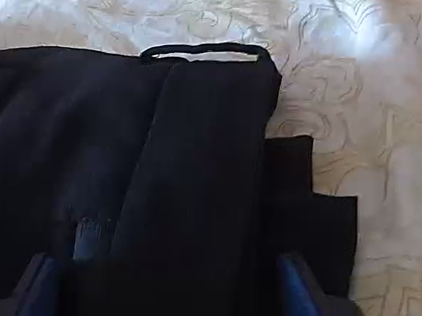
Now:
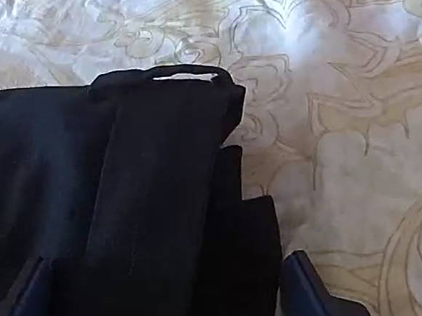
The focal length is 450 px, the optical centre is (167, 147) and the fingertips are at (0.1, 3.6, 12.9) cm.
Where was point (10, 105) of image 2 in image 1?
[47, 65]
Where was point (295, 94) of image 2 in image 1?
[367, 101]
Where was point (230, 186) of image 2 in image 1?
[293, 179]
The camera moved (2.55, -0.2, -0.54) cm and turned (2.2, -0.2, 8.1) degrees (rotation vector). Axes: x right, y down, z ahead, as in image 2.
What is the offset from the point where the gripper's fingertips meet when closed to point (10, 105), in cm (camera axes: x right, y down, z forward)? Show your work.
Same point in image 1: (47, 65)
Lens distortion: too large to triangulate
Depth by eye ≈ 17.8 cm
Right of the camera ≈ -6.5 cm
Down from the camera ≈ -1.7 cm
Offset = (right, down, depth) - fingertips = (-6.5, -1.7, 17.8) - (0.1, 3.6, 12.9) = (-6.6, -5.3, 4.9) cm
Between the fingers? no
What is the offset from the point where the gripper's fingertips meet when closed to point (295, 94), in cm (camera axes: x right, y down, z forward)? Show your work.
Same point in image 1: (367, 101)
Lens distortion: too large to triangulate
Depth by eye ≈ 16.9 cm
Right of the camera ≈ 5.0 cm
Down from the camera ≈ -2.0 cm
Offset = (right, down, depth) - fingertips = (5.0, -2.0, 16.9) - (0.1, 3.6, 12.9) = (4.9, -5.6, 4.0) cm
Between the fingers? no
